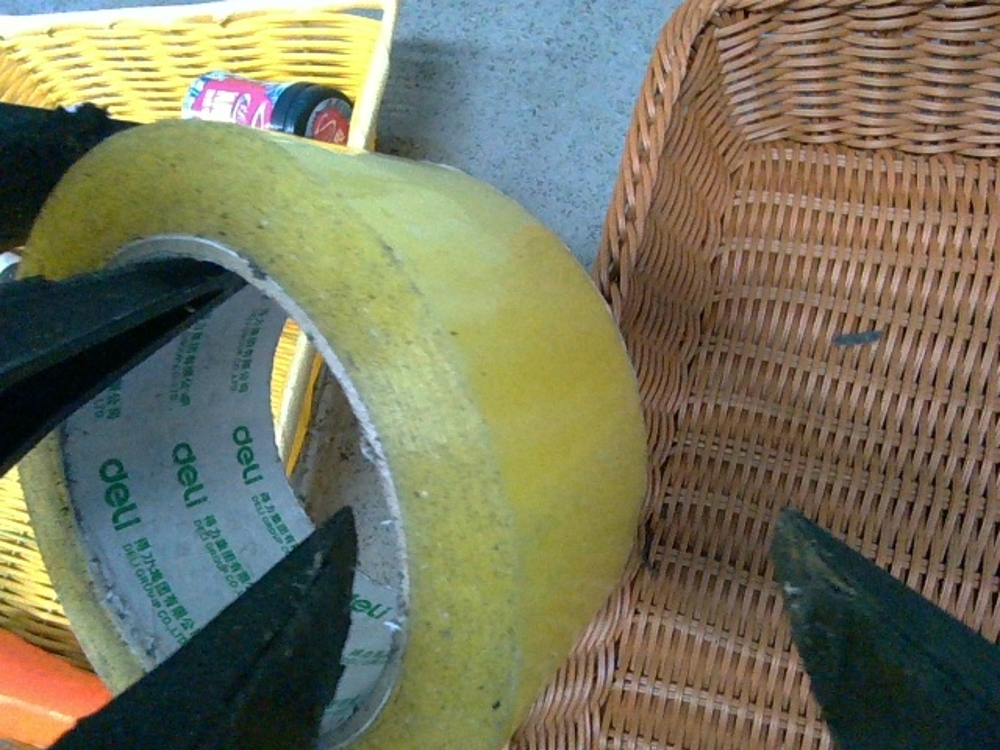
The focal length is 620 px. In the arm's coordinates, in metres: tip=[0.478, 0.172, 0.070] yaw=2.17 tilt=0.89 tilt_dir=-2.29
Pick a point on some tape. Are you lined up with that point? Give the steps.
Tape: pixel (471, 342)
Going straight down, the gripper lands at: (549, 521)
Gap right in the picture ≈ -0.002 m
Gap up in the picture ≈ 0.017 m
Picture right, in the arm's axes = (cos(yaw), sin(yaw)) = (cos(2.17), sin(2.17)) = (-0.564, 0.826)
Picture up, in the arm's axes = (-sin(yaw), cos(yaw)) = (-0.826, -0.564)
Move = gap right × picture right + gap up × picture up = -0.002 × (-0.564, 0.826) + 0.017 × (-0.826, -0.564) = (-0.013, -0.011) m
Goal = tip + move = (0.478, 0.172) + (-0.013, -0.011) = (0.465, 0.161) m
Length of the move = √((-0.013)² + (-0.011)²) = 0.017 m
Lined up (within 0.02 m)? 0.017 < 0.02, so yes
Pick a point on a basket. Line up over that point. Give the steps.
Basket: pixel (813, 313)
Going straight down, the gripper lands at: (549, 521)
Gap right in the picture ≈ 0.074 m
Gap up in the picture ≈ 0.095 m
Picture right, in the arm's axes = (cos(yaw), sin(yaw)) = (cos(2.17), sin(2.17)) = (-0.564, 0.826)
Picture up, in the arm's axes = (-sin(yaw), cos(yaw)) = (-0.826, -0.564)
Move = gap right × picture right + gap up × picture up = 0.074 × (-0.564, 0.826) + 0.095 × (-0.826, -0.564) = (-0.120, 0.008) m
Goal = tip + move = (0.478, 0.172) + (-0.120, 0.008) = (0.358, 0.180) m
Length of the move = √((-0.120)² + 0.008²) = 0.120 m
Lined up to begin with (within 0.02 m)? 0.120 ≥ 0.02, so no
